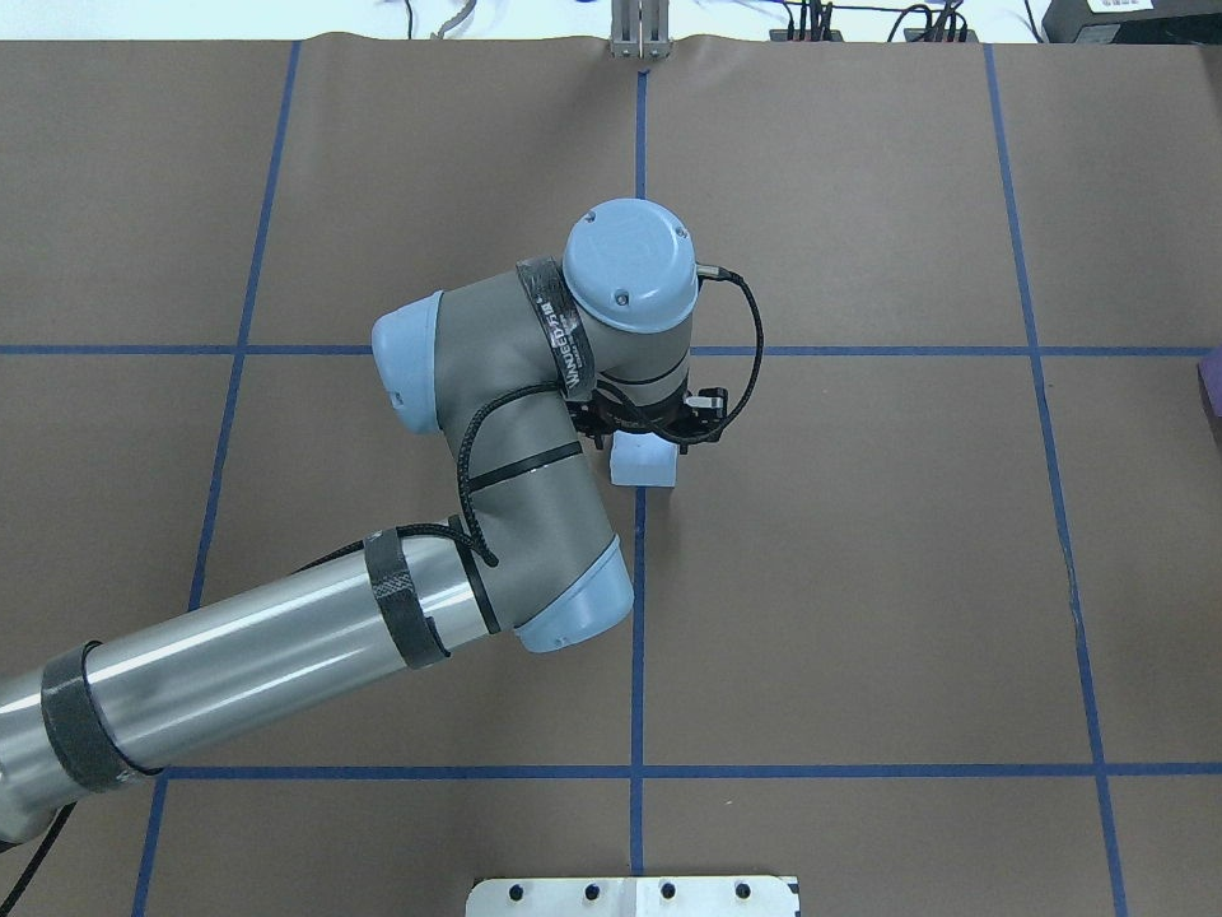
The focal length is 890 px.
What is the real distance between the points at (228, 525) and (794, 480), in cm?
53.2
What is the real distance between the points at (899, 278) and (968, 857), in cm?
55.4
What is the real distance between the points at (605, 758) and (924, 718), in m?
0.28
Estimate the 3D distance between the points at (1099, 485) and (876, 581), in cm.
24.2
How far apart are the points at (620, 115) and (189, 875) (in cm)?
84.6
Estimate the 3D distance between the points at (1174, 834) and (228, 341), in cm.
97.9
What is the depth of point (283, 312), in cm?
90.8
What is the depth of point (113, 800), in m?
0.74
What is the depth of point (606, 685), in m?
0.78
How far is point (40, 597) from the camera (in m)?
0.80
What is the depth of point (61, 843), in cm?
73.1
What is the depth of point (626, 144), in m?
0.99
